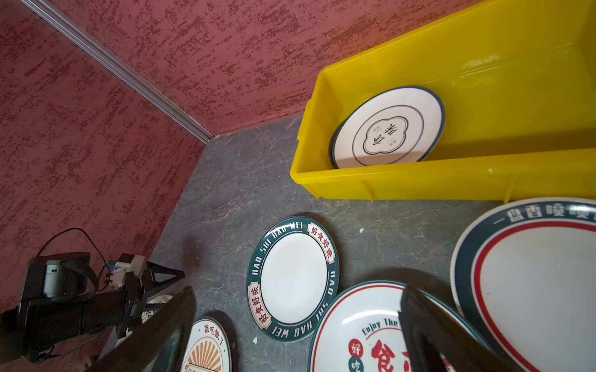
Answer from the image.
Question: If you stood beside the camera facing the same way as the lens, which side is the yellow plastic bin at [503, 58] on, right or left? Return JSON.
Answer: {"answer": "right"}

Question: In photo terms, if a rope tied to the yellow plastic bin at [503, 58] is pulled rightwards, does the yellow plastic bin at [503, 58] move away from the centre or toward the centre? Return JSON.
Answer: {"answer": "away from the centre"}

